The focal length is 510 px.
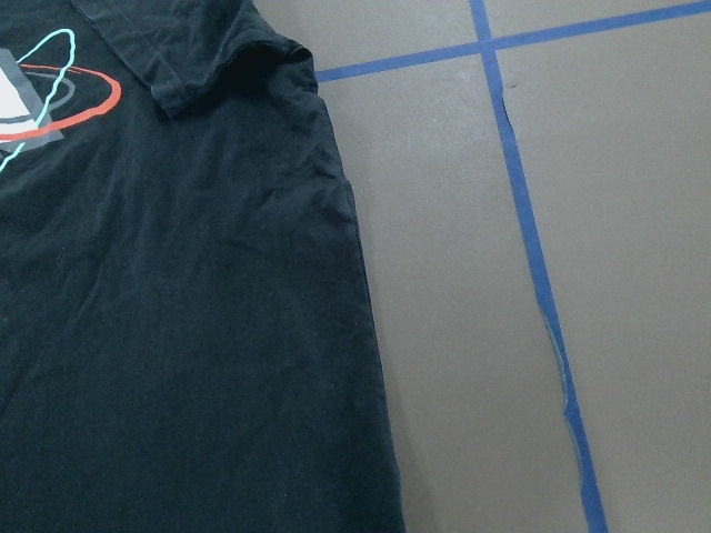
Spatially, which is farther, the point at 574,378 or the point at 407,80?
the point at 407,80

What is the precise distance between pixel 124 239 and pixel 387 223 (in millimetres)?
181

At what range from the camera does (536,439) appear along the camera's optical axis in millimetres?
285

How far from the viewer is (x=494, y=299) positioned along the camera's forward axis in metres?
0.31

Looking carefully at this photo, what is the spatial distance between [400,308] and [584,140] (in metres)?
0.16

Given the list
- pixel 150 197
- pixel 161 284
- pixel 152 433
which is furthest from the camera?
pixel 150 197

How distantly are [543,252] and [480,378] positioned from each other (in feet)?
0.29

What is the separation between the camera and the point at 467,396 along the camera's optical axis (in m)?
0.30

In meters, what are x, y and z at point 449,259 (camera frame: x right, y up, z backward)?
(0.058, 0.003, -0.324)

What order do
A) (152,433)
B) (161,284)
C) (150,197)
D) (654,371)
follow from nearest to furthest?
(654,371), (152,433), (161,284), (150,197)

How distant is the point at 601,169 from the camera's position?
0.33 m

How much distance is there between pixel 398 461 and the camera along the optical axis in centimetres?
29.1

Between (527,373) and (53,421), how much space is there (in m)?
0.29

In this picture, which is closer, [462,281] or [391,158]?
[462,281]

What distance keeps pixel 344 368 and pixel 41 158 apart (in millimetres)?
283

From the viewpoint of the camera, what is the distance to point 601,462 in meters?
0.28

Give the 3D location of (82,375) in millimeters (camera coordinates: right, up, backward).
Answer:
(-175, -71, -328)

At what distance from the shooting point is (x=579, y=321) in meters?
0.30

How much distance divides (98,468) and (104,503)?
0.02 m

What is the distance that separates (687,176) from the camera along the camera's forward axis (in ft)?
1.05

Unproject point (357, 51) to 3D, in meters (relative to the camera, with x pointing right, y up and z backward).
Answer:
(0.000, 0.160, -0.384)

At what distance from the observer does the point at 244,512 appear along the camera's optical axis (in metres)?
0.29

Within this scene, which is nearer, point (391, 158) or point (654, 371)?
point (654, 371)
